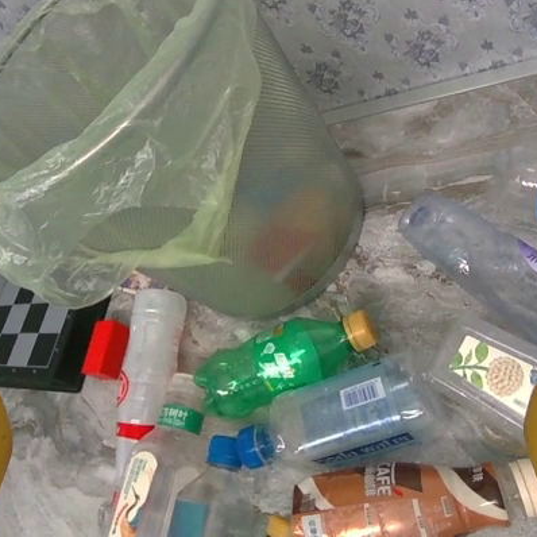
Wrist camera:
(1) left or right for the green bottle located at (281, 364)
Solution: Looks like right.
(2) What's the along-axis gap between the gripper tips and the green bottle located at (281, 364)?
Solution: About 260 mm.
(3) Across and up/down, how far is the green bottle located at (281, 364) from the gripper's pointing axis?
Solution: The gripper should go 15 mm right and 217 mm down.
